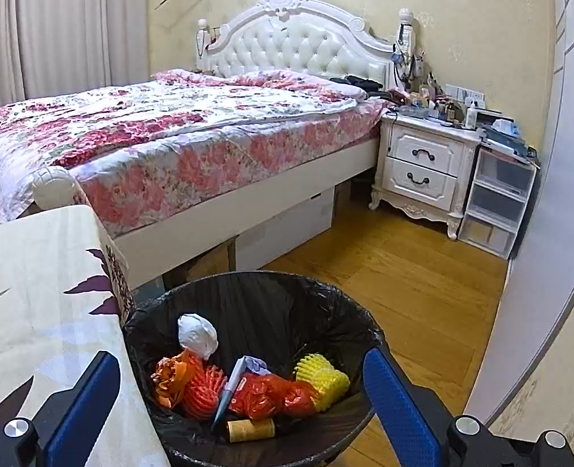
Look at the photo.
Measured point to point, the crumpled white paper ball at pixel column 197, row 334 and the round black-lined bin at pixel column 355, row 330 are 0.18 m apart.
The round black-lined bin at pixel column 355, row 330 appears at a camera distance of 0.38 m.
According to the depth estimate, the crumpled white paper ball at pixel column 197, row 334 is 0.38 m from the camera.
